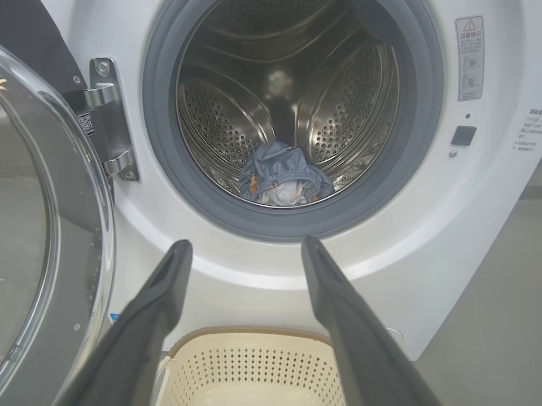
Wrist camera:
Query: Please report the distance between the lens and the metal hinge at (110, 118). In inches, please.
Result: approx. 10.6 in
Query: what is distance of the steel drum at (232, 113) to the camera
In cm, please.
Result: approx. 57.0 cm
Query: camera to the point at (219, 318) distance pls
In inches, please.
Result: approx. 17.6 in
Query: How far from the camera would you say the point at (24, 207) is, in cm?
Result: approx. 19.3 cm
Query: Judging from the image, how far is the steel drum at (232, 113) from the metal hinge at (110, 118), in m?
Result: approx. 0.329 m
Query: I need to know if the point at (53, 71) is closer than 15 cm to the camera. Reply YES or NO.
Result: NO
